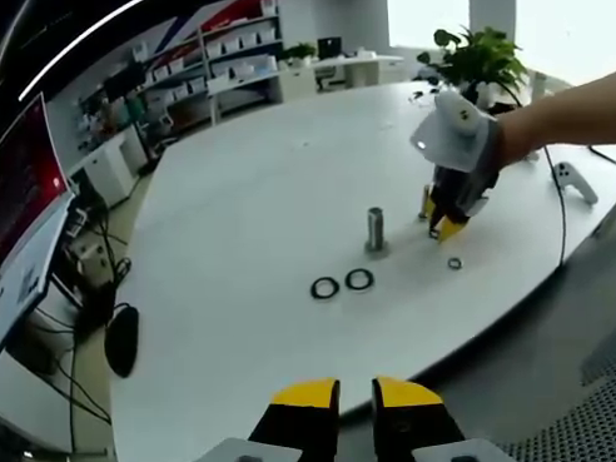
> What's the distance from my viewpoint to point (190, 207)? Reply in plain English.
The distance from the camera to point (190, 207) is 56.2 centimeters.
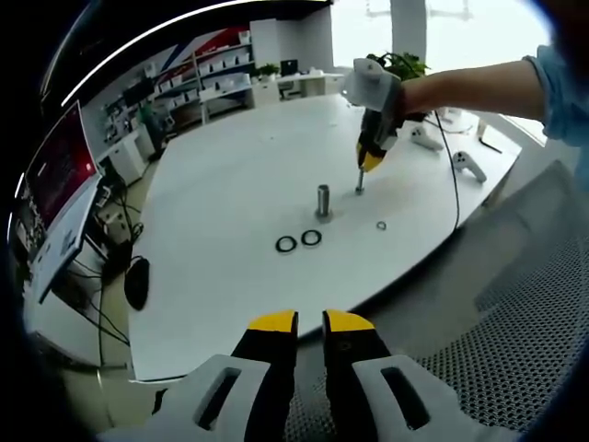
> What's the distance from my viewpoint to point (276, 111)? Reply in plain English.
The distance from the camera to point (276, 111) is 89.0 centimeters.
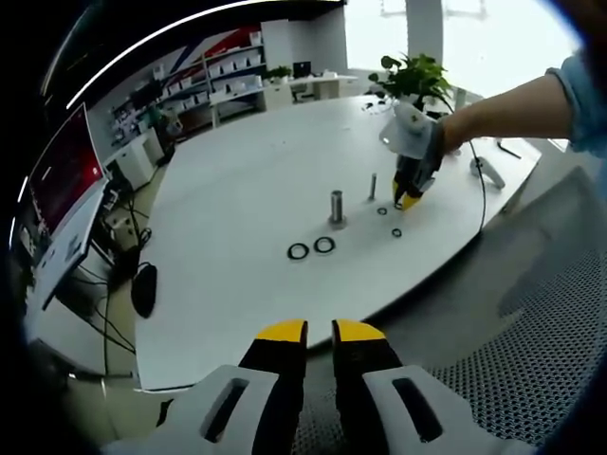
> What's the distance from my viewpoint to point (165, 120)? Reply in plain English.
The distance from the camera to point (165, 120) is 321.9 centimeters.
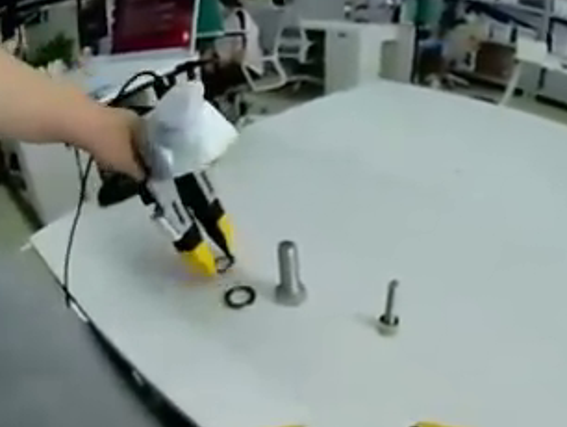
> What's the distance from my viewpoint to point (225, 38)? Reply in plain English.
The distance from the camera to point (225, 38) is 243.9 centimeters.
